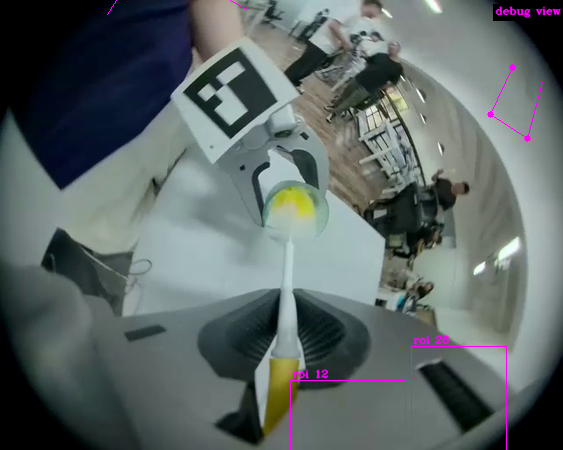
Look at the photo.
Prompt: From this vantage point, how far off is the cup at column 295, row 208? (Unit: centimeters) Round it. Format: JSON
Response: {"value_cm": 16}

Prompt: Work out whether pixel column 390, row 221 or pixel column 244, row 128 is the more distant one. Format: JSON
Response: {"value": "pixel column 390, row 221"}

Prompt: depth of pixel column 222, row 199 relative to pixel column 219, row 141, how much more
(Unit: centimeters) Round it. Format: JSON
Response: {"value_cm": 18}

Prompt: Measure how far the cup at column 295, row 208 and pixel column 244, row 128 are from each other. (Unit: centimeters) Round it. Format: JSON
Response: {"value_cm": 10}

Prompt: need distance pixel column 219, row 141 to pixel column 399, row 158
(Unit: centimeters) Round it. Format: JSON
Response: {"value_cm": 275}

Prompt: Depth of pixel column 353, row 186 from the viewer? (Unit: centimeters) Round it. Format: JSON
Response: {"value_cm": 201}

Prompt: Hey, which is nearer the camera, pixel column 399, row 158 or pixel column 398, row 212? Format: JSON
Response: {"value": "pixel column 398, row 212"}

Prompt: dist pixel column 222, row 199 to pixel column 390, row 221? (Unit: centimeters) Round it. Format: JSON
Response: {"value_cm": 151}

